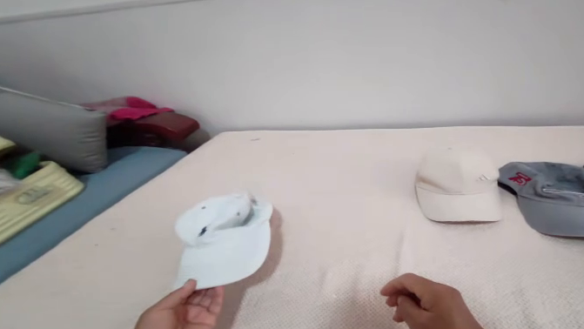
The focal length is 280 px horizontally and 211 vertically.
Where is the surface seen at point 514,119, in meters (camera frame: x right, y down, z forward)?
(0.682, -0.191, 0.740)

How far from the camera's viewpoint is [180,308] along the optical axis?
366 mm

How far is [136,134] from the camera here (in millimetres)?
1082

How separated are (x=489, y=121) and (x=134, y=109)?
1130 mm

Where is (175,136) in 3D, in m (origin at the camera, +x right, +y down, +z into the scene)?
(-0.376, -0.122, 1.058)

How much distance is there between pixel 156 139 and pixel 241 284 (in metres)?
0.816

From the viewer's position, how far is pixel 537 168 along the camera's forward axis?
51.1cm

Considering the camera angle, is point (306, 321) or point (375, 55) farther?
point (375, 55)

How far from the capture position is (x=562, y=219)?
0.371 m

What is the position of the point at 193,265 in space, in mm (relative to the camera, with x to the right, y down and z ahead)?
(-131, 189, 406)

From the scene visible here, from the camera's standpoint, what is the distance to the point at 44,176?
81.5cm

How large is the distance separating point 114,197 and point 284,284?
0.616 m

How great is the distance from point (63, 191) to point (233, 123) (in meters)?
0.531

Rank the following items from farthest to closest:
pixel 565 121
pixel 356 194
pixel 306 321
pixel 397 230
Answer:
pixel 565 121 → pixel 356 194 → pixel 397 230 → pixel 306 321

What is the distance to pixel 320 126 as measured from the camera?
994 millimetres

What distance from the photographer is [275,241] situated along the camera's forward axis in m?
0.523

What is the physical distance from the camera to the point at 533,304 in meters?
0.292

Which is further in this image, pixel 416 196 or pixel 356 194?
pixel 356 194

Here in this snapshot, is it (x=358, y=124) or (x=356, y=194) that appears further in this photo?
(x=358, y=124)

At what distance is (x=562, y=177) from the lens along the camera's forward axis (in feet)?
1.552

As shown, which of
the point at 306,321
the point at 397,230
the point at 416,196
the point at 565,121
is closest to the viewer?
the point at 306,321

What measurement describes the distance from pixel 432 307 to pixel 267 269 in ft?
0.978

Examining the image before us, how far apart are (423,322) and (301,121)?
88.6 centimetres
